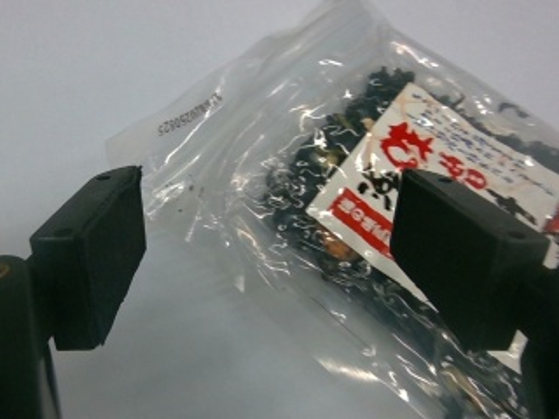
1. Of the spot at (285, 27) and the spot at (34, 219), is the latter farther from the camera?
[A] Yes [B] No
[B] No
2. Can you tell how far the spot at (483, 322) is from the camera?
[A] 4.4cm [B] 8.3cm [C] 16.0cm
[B] 8.3cm
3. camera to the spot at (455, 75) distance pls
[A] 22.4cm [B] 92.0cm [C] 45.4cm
[A] 22.4cm
